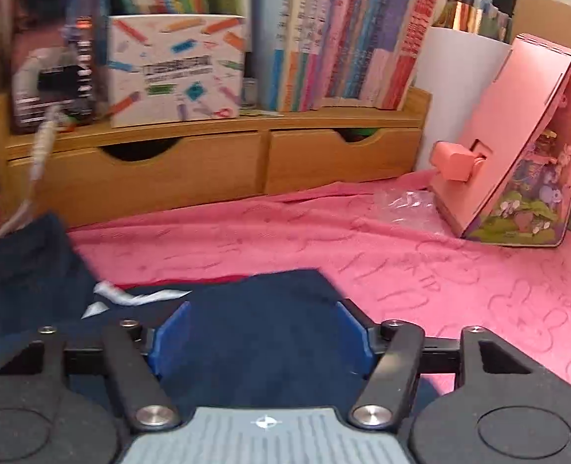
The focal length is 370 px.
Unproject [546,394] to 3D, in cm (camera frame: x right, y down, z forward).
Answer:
(5.4, 3.4, 5.7)

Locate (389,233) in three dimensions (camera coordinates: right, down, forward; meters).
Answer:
(0.093, 0.002, 0.323)

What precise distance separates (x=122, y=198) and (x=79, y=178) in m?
0.043

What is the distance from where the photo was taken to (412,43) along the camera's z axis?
427 millimetres

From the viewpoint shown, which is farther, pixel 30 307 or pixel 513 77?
pixel 513 77

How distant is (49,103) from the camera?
243 millimetres

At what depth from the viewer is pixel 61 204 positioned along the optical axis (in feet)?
0.875

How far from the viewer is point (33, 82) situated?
0.759ft

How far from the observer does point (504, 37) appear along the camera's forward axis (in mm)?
390

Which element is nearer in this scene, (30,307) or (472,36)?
(30,307)

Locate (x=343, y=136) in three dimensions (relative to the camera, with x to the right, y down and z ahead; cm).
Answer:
(6.5, -10.5, 39.8)

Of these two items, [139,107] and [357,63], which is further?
[357,63]

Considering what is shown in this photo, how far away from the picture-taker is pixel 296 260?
0.273 m

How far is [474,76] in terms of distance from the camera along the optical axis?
1.279 ft

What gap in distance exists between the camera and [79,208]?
278 mm

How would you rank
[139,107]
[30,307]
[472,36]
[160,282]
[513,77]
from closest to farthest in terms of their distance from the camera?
1. [30,307]
2. [160,282]
3. [139,107]
4. [513,77]
5. [472,36]

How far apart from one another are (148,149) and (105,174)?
4.2 centimetres

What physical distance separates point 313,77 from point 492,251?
257mm

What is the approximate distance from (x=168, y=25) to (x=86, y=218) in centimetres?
17.7

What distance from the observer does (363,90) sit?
0.432m

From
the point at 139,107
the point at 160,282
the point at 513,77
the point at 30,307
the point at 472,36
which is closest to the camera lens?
the point at 30,307

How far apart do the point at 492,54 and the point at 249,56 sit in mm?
293

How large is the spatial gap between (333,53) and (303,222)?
202mm
